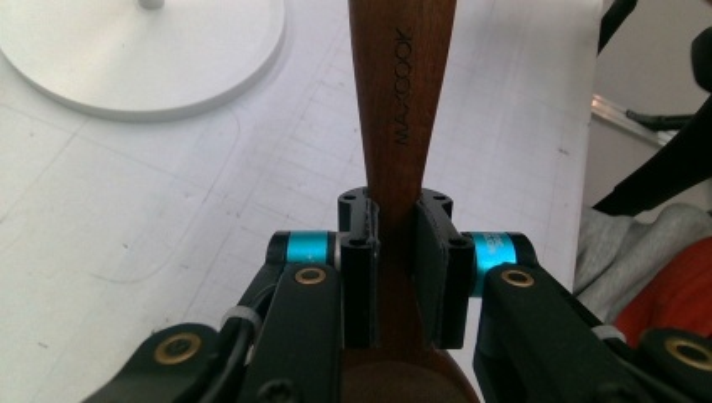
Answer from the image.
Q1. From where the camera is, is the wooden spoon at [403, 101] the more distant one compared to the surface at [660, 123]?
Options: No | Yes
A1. No

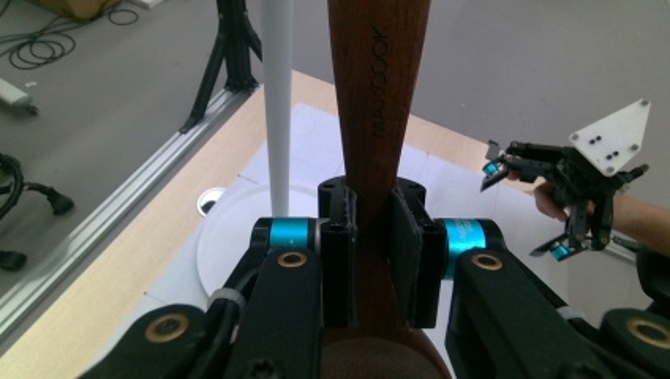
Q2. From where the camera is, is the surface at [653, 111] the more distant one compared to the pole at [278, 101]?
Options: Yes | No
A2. Yes

